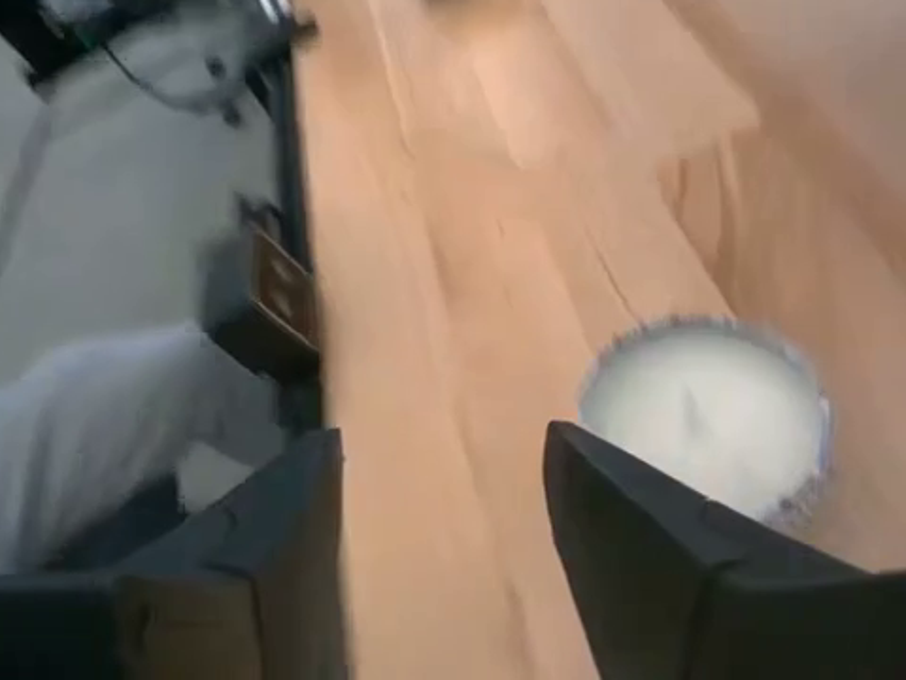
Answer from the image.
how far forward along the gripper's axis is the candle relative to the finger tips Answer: 3.9 cm
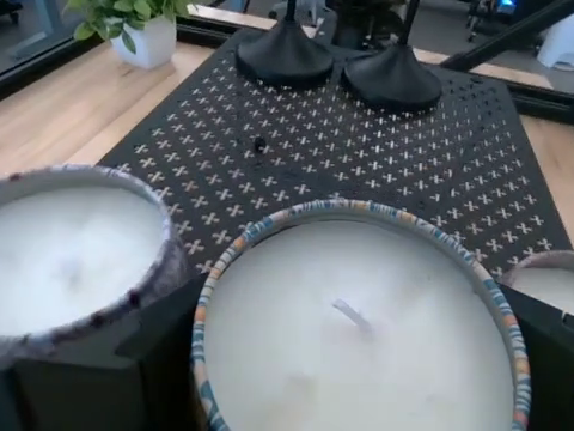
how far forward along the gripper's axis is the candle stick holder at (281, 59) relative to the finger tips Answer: 17.5 cm
